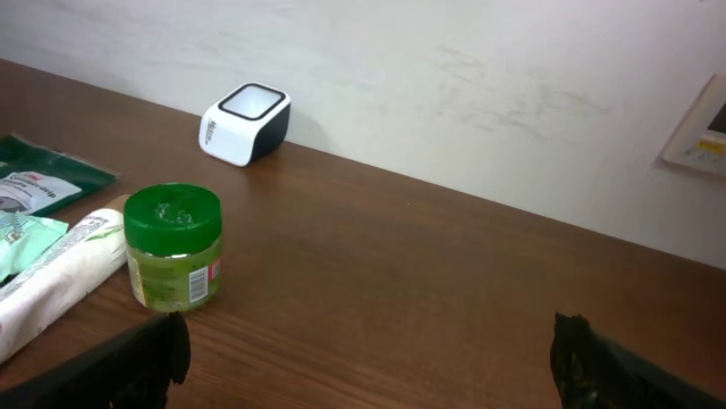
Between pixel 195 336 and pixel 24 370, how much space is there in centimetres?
9.9

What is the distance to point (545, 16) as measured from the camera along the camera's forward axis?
1.597ft

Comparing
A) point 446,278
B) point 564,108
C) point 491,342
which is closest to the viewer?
point 491,342

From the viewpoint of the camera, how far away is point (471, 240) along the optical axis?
49.4 cm

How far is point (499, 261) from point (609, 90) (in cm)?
29.3

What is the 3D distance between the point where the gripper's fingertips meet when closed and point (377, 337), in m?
0.235

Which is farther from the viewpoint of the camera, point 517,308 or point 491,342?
point 517,308

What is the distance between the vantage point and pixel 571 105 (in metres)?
0.529

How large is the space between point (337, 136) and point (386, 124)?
0.086 m

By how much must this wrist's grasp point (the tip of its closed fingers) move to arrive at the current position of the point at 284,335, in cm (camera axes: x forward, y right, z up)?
(20.2, -6.1, -7.2)

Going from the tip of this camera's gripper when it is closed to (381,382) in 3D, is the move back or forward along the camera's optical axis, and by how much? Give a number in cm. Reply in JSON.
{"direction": "forward", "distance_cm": 18.4}

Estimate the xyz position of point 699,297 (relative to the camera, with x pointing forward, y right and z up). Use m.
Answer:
(0.504, 0.469, -0.130)

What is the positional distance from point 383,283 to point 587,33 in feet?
1.406

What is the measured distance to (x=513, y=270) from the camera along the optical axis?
0.454m

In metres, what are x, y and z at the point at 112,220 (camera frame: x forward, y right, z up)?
(0.294, -0.199, -0.014)

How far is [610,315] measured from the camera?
0.421m

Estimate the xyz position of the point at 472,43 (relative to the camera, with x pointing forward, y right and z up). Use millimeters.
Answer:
(519, 160, 226)

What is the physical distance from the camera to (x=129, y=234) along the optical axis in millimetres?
257

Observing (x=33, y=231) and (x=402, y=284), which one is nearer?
(x=33, y=231)

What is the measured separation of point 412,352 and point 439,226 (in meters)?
0.228

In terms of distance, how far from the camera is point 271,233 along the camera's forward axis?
1.343ft

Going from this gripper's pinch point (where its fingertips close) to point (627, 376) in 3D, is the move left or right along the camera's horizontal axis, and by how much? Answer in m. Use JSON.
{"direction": "right", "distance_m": 0.049}

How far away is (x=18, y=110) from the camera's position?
52.2cm

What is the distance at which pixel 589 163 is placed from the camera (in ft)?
1.840

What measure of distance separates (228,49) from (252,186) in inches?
10.28

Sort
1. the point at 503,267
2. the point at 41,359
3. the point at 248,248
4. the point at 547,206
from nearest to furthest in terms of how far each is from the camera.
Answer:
the point at 41,359 < the point at 248,248 < the point at 503,267 < the point at 547,206
